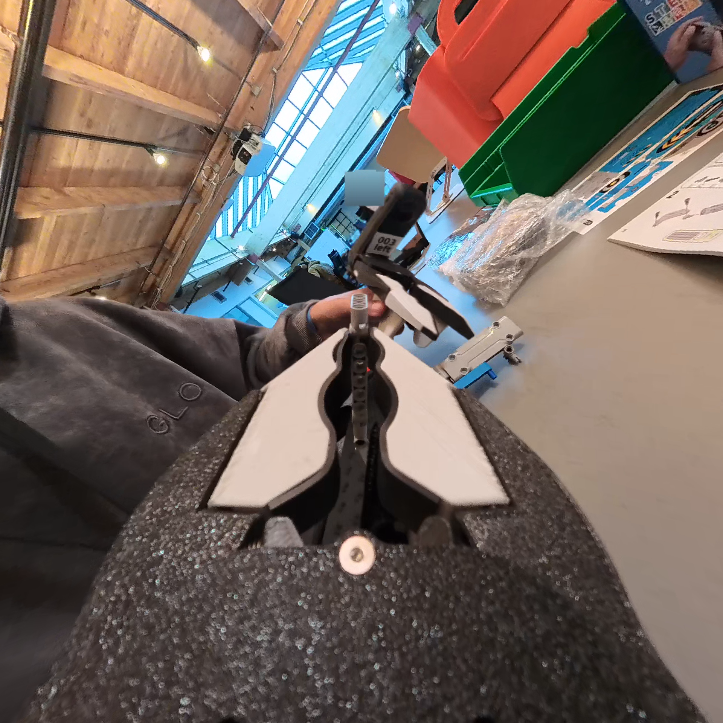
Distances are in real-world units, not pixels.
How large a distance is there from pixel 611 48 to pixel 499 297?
32.7 centimetres

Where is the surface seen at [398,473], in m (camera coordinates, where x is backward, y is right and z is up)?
(-0.070, 0.009, -0.026)

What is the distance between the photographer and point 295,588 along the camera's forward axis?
0.156ft

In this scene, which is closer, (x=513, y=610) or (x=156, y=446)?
(x=513, y=610)

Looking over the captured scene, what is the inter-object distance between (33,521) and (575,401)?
36.7 cm

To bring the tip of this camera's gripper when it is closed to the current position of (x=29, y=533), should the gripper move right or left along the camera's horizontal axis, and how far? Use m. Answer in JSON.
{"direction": "left", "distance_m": 0.219}

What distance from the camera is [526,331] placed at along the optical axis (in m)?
0.278

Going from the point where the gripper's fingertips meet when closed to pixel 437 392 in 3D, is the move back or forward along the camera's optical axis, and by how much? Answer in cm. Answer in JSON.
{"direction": "back", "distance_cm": 5.9}

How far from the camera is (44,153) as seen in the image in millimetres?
2814

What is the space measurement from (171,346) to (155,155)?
4863 mm

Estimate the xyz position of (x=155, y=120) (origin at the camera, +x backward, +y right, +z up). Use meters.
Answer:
(-3.547, -2.411, 2.816)

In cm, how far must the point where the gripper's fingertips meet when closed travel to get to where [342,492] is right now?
19.1

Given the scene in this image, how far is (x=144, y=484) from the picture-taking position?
0.850ft

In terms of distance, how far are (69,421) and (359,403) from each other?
261 millimetres

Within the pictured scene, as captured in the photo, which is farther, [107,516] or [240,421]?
[107,516]

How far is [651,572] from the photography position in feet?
0.393

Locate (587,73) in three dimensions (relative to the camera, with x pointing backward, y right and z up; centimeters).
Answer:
(-36.6, 27.2, 34.8)

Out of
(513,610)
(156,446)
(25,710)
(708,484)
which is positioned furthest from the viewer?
(156,446)

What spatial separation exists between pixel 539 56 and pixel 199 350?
75.2cm

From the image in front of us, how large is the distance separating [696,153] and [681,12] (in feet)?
0.570

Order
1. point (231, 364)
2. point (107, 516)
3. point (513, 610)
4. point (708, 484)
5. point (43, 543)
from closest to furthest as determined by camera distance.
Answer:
1. point (513, 610)
2. point (708, 484)
3. point (43, 543)
4. point (107, 516)
5. point (231, 364)

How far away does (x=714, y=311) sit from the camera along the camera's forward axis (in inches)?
6.51

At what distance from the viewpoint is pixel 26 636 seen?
174mm

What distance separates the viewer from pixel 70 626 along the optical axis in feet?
0.613

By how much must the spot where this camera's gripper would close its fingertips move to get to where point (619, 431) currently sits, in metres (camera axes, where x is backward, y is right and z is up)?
(-0.011, 0.139, -0.053)

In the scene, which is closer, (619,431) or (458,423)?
(458,423)

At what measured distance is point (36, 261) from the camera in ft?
11.238
